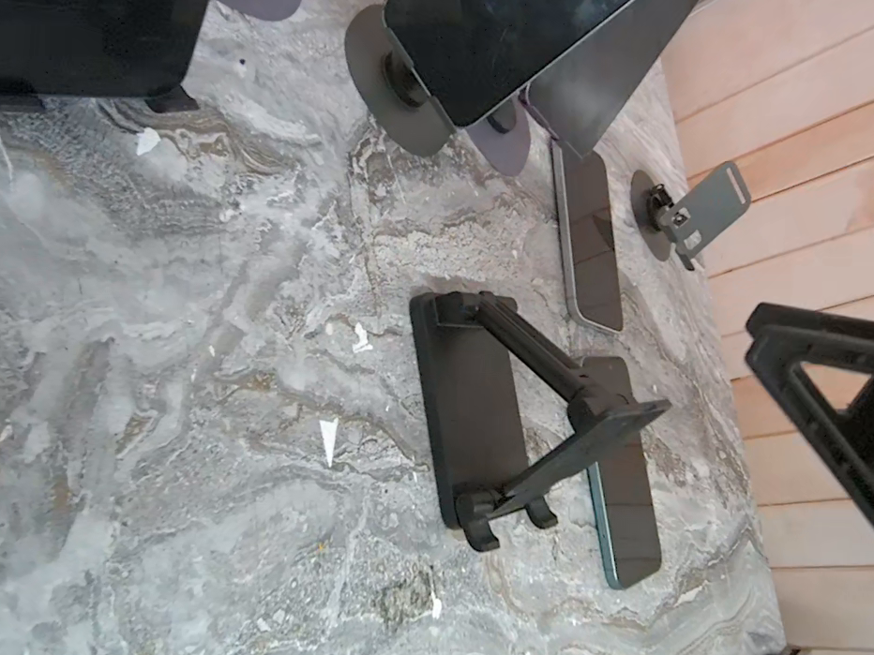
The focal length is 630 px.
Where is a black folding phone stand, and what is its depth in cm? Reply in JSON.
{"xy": [472, 328], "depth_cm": 35.2}
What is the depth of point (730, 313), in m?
0.762
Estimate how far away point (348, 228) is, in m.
0.311
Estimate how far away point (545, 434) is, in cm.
39.7
